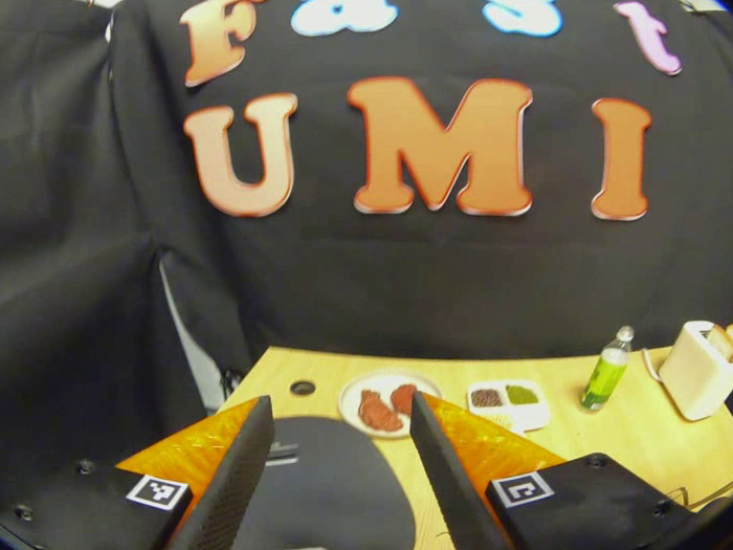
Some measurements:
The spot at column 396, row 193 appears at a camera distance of 63.8 cm.
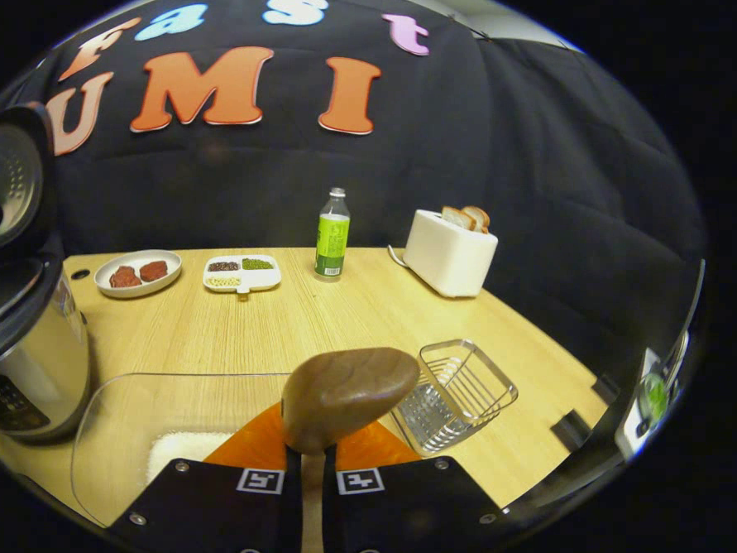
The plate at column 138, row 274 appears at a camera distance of 43.2 cm.
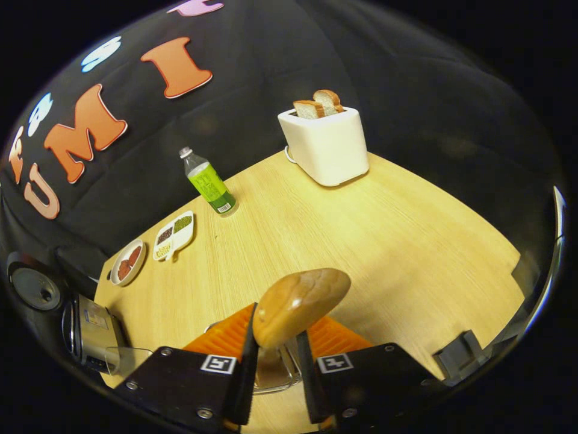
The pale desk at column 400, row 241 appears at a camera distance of 26.2 cm.
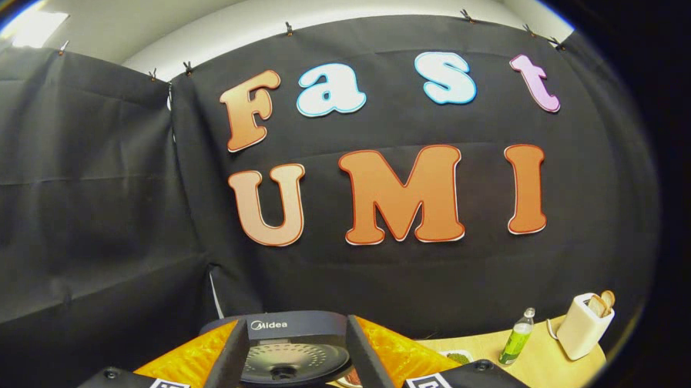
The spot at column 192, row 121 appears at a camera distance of 93.8 cm.
